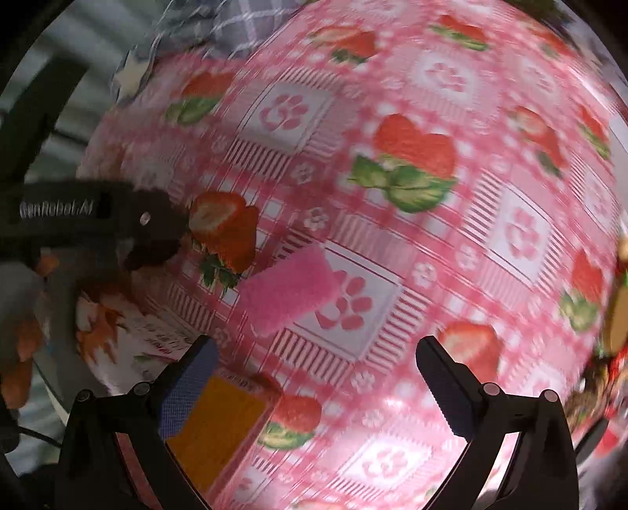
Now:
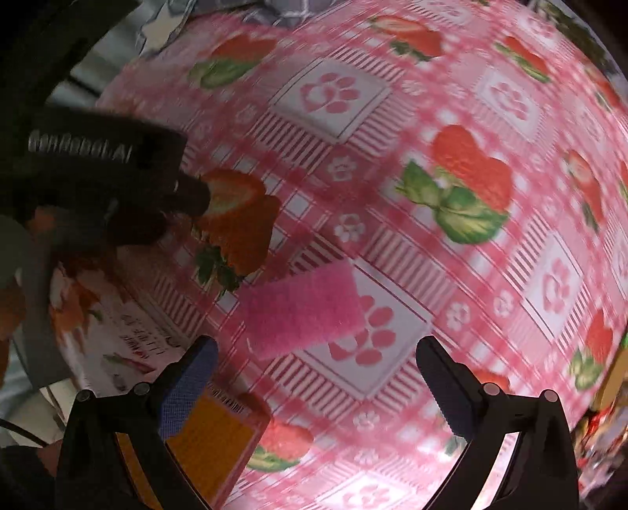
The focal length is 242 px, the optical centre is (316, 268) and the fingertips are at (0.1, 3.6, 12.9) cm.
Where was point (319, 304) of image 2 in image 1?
[300, 284]
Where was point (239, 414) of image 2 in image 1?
[253, 393]
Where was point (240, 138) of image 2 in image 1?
[219, 164]
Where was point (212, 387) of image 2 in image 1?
[227, 373]
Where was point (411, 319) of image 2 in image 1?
[382, 283]
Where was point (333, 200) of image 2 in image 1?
[300, 200]
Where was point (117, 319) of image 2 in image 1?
[141, 328]
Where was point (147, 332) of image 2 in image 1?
[167, 335]
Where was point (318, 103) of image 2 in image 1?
[276, 123]
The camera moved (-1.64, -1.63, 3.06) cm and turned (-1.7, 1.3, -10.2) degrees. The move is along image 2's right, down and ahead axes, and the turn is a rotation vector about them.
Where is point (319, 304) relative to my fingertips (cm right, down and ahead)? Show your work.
Same point in image 1: (300, 284)
Lens distortion: small
Corrected for the turn = (300, 284) rotated by (1.7, -1.3, 10.2) degrees = (293, 273)
Disparity in y = 273 - 304 = -31 px
Pixels from centre = 273 - 268 = 5 px
Depth = (focal length * move down - pixels from centre * move ahead) / disparity = (242 * (-1.63) - 5 * 3.06) / (-31) = (-394.46 - 15.3) / (-31) = -409.76 / (-31) = 13.2 cm
Right of the camera = (x - centre x) * depth / focal length = (319 - 316) * 13.2 / 242 = 0.2 cm
Down from the camera = (y - centre y) * depth / focal length = (304 - 268) * 13.2 / 242 = 2.0 cm
Offset = (right, down, depth) - fingertips = (0.2, 2.0, 13.2) - (0.1, 3.6, 12.9) = (0.1, -1.6, 0.3) cm
Would the fingertips close on that exact spot? maybe
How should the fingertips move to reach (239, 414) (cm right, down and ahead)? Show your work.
Same point in image 1: (253, 393)
Lens distortion: too large to triangulate
Depth ~ 13.0 cm
Right of the camera ~ -4.9 cm
Down from the camera ~ 9.4 cm
Offset = (right, down, depth) - fingertips = (-4.9, 9.4, 13.0) - (0.1, 3.6, 12.9) = (-5.0, 5.8, 0.1) cm
Would the fingertips close on that exact spot? no
